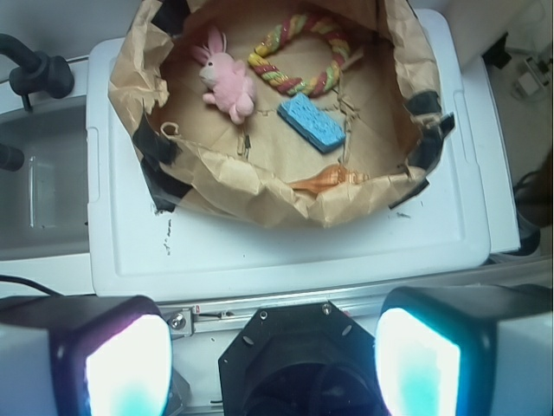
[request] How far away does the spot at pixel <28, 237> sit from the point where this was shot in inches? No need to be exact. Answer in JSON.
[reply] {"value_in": 12}
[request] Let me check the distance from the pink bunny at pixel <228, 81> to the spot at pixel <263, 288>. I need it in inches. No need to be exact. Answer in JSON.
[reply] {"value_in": 8}
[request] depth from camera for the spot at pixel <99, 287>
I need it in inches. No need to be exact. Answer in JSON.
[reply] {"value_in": 11}
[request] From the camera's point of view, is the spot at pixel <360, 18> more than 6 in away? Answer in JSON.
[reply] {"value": true}
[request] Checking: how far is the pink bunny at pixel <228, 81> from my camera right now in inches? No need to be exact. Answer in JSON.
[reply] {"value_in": 11}
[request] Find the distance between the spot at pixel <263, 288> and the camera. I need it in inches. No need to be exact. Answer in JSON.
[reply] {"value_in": 11}
